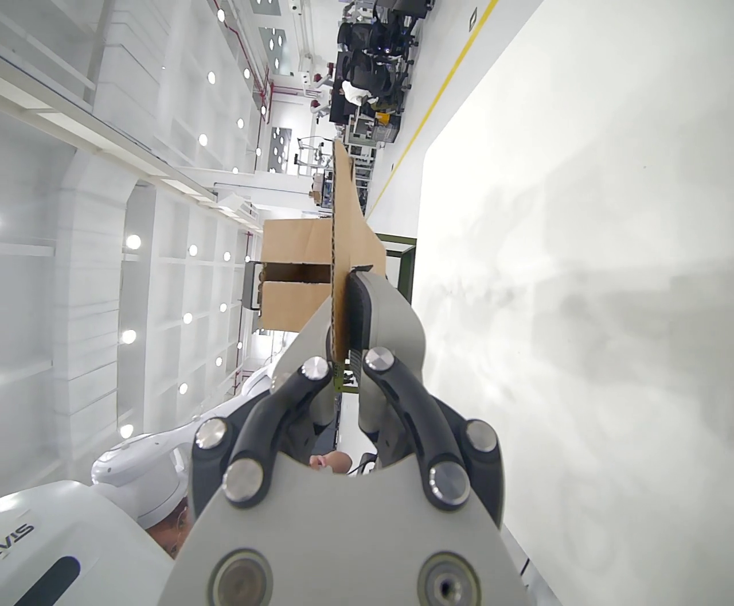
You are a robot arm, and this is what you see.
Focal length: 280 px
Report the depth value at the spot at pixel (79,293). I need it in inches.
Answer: roughly 132.7 in
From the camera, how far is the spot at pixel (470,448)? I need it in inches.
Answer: roughly 2.6 in
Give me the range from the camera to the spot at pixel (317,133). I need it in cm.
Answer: roughly 604.8 cm
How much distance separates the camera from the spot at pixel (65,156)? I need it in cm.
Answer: roughly 325.0 cm
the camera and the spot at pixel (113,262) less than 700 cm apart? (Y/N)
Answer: Y
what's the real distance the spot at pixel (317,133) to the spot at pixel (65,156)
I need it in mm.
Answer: roughly 4415 mm
